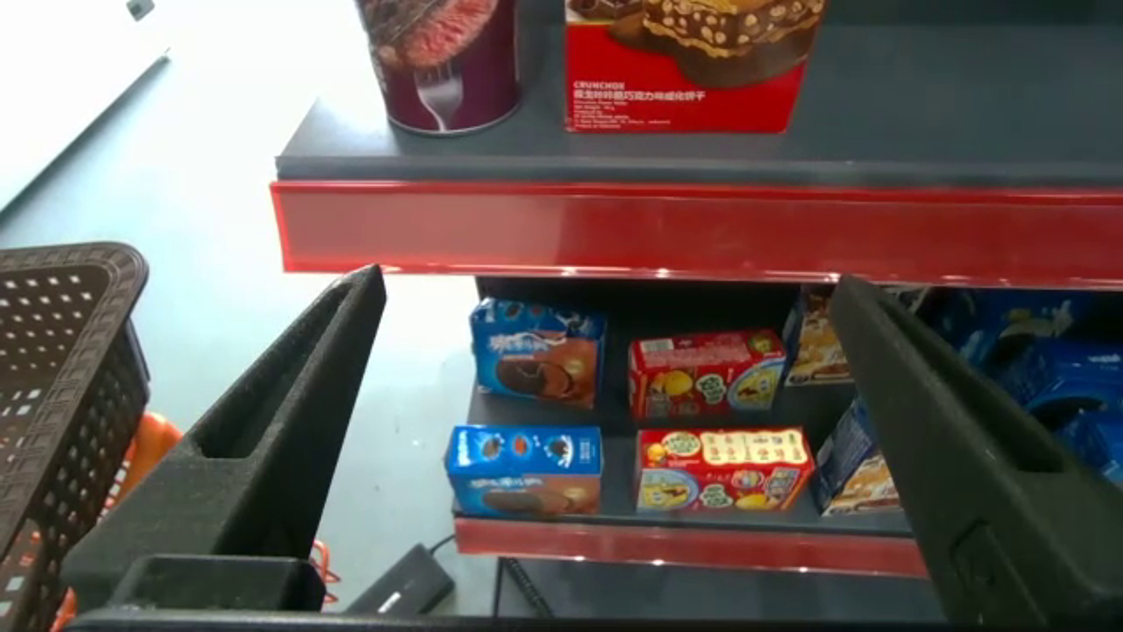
Looking through the camera, the brown basket is about 0.268 meters away.
The object referred to as the orange box near column 708, row 467 is roughly 0.151 meters long.
Between the can and the orange box near column 708, row 467, the one closer to the camera is the can.
The brown basket near column 72, row 360 and the can near column 443, row 41 sit about 0.229 meters from each other.
